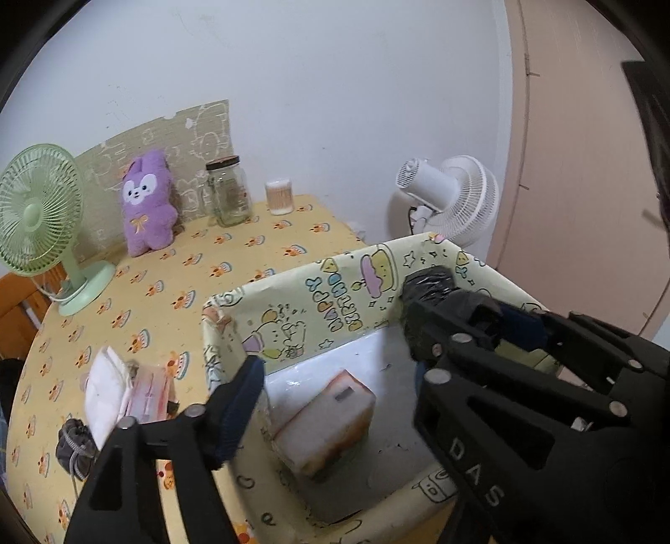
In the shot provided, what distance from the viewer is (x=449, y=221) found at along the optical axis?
0.616m

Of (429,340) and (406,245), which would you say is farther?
(406,245)

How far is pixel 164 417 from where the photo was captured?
0.531 ft

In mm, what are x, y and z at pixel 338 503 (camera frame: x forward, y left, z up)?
(128, -1, -138)

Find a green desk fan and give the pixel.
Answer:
(37,209)

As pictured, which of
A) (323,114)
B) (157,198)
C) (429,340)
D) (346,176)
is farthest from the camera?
(346,176)

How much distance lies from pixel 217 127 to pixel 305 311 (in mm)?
541

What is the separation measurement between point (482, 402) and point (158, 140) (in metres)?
0.678

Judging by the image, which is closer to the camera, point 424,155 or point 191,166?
point 191,166

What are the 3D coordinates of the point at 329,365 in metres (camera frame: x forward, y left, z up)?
(0.214, 0.007, -0.062)

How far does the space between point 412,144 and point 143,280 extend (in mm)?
790

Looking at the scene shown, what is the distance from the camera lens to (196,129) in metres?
0.435

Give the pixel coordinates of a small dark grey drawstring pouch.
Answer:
(75, 447)

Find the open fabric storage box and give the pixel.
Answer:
(292, 293)

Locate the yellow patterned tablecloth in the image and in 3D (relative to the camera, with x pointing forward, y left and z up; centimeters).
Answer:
(166, 289), at (33.3, 26.2, 0.5)

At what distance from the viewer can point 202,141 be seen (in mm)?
458

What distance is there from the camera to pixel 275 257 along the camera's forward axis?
38.1 cm

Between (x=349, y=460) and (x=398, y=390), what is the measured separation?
0.231ft

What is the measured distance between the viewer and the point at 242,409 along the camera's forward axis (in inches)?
3.12

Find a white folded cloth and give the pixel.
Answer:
(104, 388)

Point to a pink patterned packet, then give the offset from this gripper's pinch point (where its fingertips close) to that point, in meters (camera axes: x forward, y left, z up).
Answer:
[150, 393], offset (0.040, 0.165, -0.054)

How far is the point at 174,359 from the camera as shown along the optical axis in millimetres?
232

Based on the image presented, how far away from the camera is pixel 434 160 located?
2.439ft
